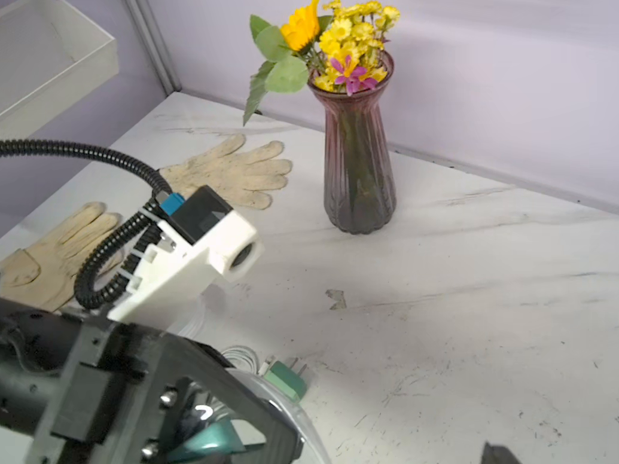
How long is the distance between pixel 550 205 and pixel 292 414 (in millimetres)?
508

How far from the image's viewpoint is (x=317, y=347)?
1.557ft

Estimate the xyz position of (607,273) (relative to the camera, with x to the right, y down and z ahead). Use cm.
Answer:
(37.6, 4.9, 46.9)

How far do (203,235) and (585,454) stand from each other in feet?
1.321

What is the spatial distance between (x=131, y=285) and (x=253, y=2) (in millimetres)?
572

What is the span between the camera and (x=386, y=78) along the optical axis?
0.412 meters

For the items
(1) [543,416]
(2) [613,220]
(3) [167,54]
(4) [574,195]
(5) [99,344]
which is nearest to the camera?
(5) [99,344]

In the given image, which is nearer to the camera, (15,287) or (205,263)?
(205,263)

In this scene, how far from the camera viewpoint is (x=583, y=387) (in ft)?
1.297

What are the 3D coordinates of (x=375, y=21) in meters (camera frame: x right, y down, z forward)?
(0.073, -0.210, 0.433)

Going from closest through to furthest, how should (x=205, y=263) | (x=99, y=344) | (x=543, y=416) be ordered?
(x=99, y=344) < (x=205, y=263) < (x=543, y=416)

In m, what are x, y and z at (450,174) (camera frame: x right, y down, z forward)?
(0.223, -0.083, 0.613)

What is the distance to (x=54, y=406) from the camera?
0.585ft

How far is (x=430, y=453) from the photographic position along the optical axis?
0.385 meters

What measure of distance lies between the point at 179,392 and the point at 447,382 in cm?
32.1

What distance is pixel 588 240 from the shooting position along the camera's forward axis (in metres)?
0.501

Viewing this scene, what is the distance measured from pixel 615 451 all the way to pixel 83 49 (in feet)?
2.752

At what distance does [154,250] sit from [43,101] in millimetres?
456

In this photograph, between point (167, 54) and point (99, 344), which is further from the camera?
point (167, 54)

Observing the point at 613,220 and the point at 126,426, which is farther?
the point at 613,220

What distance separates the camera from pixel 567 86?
48.3cm

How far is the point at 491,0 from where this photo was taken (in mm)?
471

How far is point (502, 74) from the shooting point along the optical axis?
1.705ft
